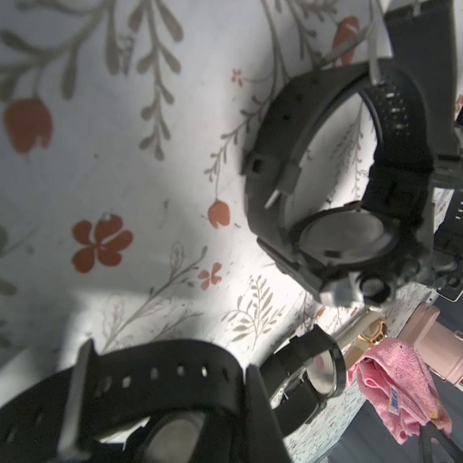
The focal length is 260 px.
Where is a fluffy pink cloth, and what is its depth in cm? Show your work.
Position in the image: (390, 365)
Edge pixels: (380, 417), (430, 374)
Span in pixels = √((430 - 380)² + (417 - 374)²) = 66 px
True span ≈ 8.4 cm
Distance from the camera = focal length × true span / span in pixels = 260 × 8.4 / 66 = 33.1 cm
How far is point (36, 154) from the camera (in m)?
0.056
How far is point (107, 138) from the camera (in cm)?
6.3
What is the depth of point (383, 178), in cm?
11.3
